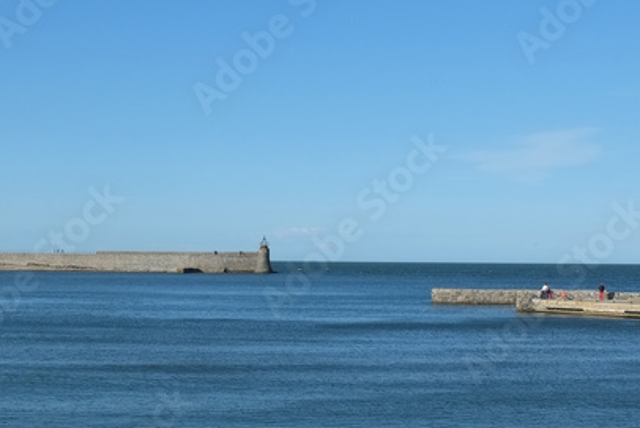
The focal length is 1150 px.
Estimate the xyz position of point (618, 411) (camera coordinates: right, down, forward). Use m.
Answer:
(7.32, 4.92, 29.40)

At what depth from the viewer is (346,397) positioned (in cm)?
3140

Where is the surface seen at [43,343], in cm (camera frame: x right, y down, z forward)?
(-1195, 560, 4857)

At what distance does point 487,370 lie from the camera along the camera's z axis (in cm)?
3979

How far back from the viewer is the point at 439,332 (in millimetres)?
62177

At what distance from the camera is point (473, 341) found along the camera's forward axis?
2137 inches

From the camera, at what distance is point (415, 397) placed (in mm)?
31459

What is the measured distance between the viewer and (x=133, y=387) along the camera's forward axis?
32.4 meters

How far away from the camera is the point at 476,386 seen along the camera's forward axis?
34562 millimetres

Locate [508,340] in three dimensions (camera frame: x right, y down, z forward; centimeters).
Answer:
(865, 592, 5471)

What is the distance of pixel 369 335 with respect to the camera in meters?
59.5

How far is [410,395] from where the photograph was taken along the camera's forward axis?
31793mm
